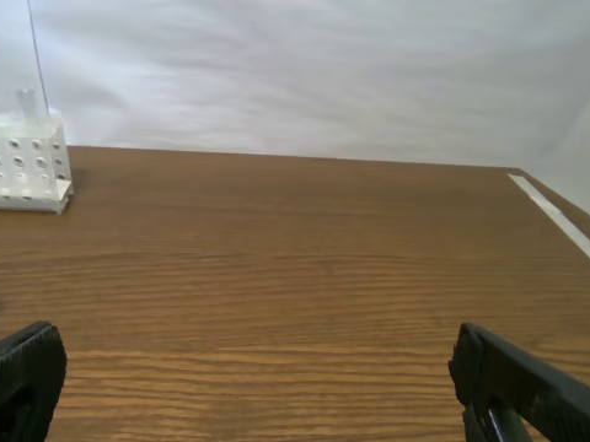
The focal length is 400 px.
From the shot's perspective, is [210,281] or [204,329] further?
[210,281]

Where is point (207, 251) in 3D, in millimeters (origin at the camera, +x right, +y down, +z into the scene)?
(-90, 31, 403)

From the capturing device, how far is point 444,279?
42.6cm

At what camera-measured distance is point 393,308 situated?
14.74 inches

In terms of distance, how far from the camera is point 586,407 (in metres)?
0.066

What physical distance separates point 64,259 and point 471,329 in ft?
1.206

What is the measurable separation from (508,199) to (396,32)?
0.294m

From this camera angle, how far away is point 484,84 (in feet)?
2.101

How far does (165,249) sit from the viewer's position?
1.294 ft

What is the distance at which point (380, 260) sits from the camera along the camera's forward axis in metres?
0.436

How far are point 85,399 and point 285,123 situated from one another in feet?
1.538

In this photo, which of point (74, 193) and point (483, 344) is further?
point (74, 193)

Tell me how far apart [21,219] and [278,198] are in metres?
0.295

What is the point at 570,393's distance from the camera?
6.9 centimetres

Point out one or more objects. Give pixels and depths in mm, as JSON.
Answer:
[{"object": "pale strip", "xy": [577, 240], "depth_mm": 547}]

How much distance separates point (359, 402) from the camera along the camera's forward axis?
0.936 feet

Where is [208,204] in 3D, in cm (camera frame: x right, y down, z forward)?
(-10.6, -2.0, 48.1)

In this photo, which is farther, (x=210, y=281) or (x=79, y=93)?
(x=79, y=93)
